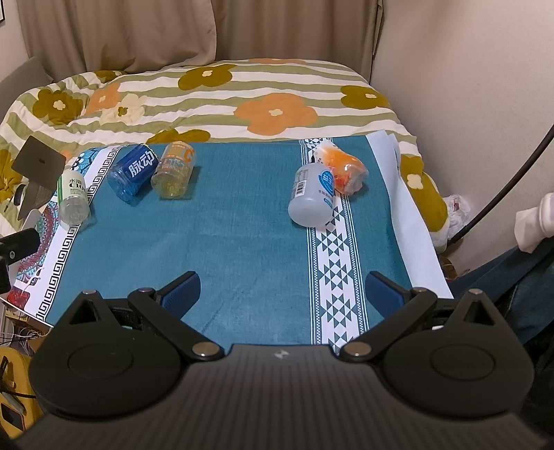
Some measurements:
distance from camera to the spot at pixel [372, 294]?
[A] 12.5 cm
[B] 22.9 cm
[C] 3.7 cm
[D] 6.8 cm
A

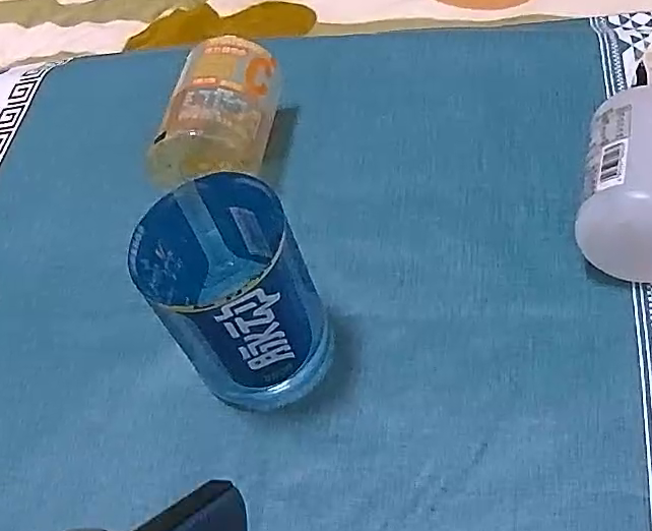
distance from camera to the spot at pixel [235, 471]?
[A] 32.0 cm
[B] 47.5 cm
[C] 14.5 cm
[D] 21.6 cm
A

